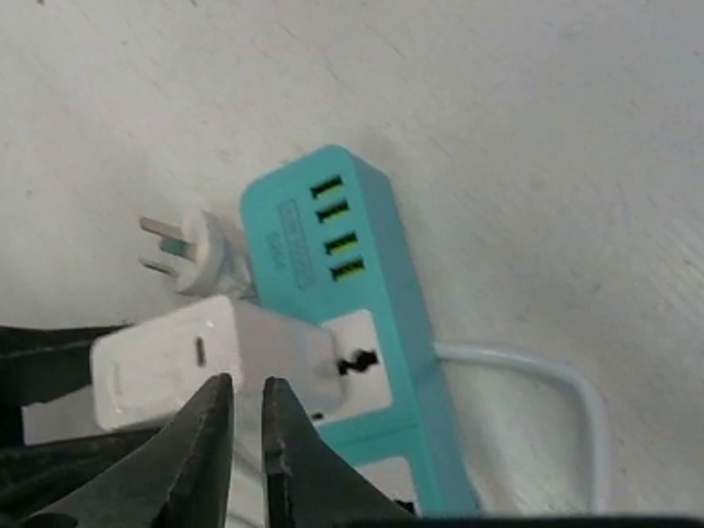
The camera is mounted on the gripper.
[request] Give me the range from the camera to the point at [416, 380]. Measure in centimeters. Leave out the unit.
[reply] 23.3
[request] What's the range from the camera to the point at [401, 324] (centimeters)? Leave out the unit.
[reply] 23.9
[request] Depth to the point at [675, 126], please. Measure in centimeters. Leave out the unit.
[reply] 24.5
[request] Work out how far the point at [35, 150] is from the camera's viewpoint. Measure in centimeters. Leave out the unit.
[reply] 37.0
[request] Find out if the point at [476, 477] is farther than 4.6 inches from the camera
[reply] yes
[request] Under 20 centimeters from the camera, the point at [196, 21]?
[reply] no
